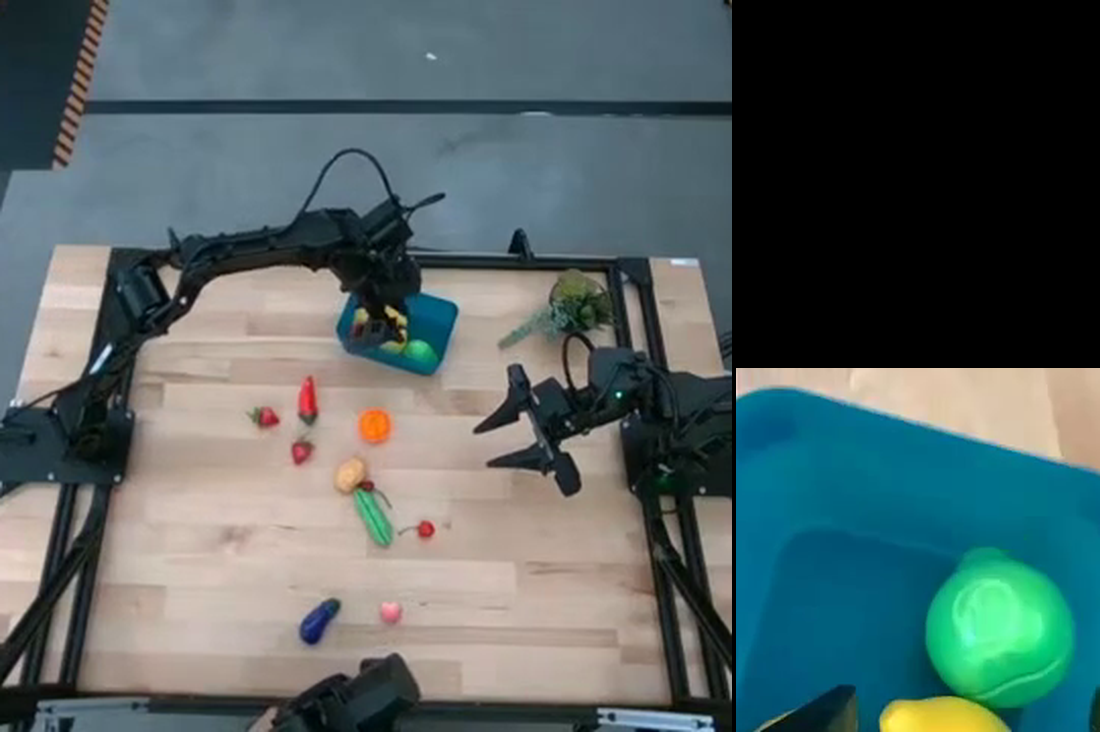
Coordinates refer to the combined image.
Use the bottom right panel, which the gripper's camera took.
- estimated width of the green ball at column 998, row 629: 4.8cm
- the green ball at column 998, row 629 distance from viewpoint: 14.6cm
